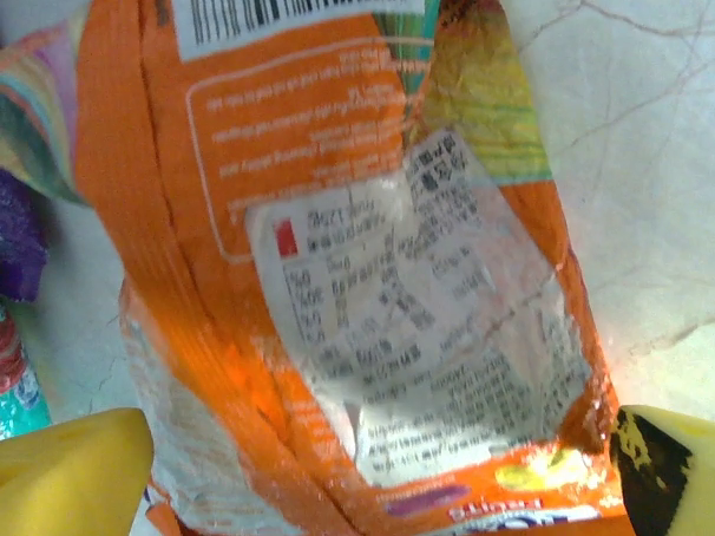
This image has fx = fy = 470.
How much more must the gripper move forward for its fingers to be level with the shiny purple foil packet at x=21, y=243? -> About 0.083 metres.
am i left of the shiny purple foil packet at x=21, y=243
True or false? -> False.
